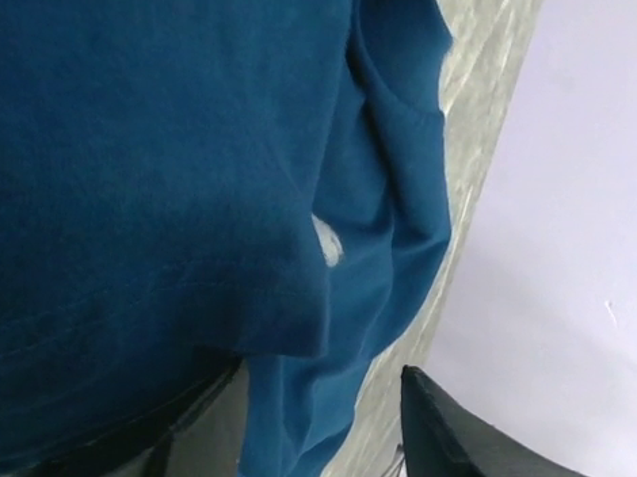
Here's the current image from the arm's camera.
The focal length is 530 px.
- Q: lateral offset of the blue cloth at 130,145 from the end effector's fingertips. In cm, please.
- 2.5 centimetres to the left
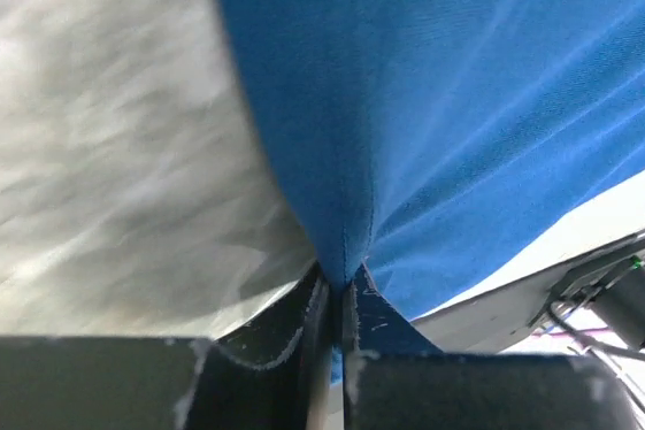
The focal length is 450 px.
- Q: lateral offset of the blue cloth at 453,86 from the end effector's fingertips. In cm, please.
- 3.2 centimetres to the right
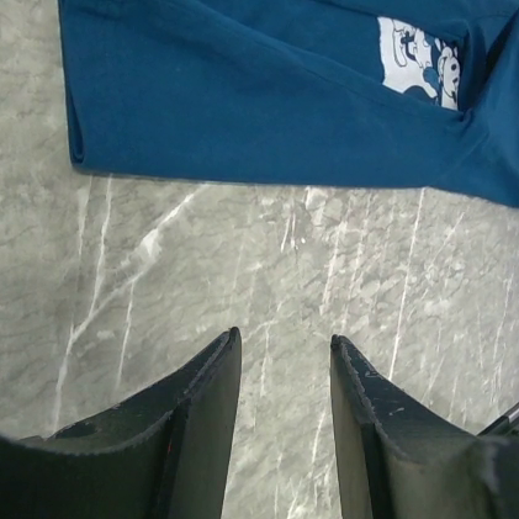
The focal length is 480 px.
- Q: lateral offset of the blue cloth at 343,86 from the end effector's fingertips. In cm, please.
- 3.2 centimetres to the right
